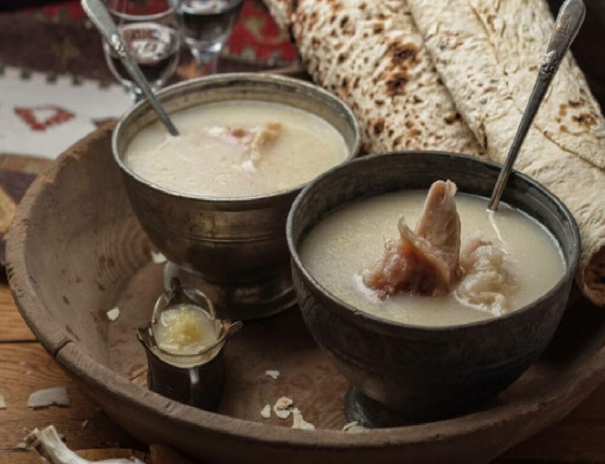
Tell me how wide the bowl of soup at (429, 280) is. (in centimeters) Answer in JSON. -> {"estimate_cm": 13.6}
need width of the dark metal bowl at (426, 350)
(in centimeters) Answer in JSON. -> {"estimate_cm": 13.1}
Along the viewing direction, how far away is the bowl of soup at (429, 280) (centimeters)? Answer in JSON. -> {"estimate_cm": 71.1}
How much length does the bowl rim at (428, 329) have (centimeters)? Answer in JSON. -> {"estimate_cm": 13.5}
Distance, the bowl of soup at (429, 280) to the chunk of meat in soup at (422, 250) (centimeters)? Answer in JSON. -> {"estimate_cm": 1.6}
